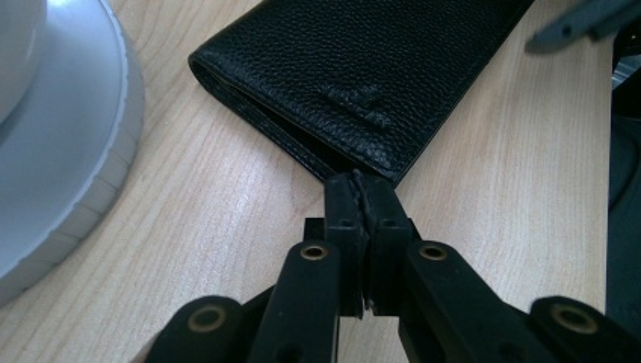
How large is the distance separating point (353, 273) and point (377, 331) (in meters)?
0.051

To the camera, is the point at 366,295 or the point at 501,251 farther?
the point at 501,251

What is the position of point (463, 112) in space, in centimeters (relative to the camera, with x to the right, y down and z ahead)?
(6.8, -3.3, 15.5)

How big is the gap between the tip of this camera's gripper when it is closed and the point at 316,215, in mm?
19

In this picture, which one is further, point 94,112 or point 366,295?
point 94,112

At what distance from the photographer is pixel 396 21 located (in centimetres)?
14.4

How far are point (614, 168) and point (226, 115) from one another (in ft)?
0.893

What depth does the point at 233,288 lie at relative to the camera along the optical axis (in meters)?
0.115

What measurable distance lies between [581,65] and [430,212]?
0.430 feet

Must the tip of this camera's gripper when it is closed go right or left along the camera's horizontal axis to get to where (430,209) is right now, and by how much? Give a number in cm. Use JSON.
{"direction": "right", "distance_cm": 3.6}

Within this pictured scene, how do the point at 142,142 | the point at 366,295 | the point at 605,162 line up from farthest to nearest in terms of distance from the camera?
the point at 605,162 → the point at 142,142 → the point at 366,295

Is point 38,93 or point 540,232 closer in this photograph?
point 38,93

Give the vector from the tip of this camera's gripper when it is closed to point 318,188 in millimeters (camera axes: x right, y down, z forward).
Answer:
(-11, -5, 18)

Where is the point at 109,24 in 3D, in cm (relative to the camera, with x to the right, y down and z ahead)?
(-8.3, -6.2, 12.8)

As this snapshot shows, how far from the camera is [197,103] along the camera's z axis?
136 millimetres

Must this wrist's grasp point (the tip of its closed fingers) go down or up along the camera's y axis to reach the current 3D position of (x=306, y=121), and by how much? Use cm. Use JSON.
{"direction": "up", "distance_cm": 2.9}

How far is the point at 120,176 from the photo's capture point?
0.119 meters

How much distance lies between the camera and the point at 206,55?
122 mm

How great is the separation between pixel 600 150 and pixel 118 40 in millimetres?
222

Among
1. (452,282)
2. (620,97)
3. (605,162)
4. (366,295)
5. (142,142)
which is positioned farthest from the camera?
(620,97)

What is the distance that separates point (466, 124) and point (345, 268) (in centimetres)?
10.8

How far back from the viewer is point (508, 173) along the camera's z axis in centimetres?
14.8

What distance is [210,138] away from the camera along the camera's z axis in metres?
0.132

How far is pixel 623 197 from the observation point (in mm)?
228

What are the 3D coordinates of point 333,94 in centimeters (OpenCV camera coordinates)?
(0.5, -3.3, 12.3)

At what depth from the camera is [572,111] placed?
0.166m

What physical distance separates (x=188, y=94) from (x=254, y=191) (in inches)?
2.01
